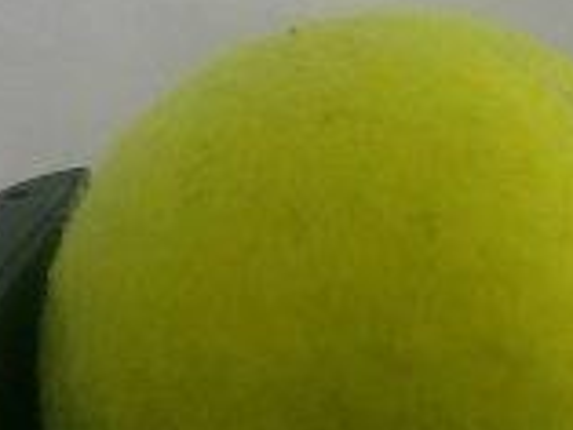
ball (x, y) - (395, 348)
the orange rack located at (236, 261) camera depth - Not in view.
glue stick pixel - Not visible.
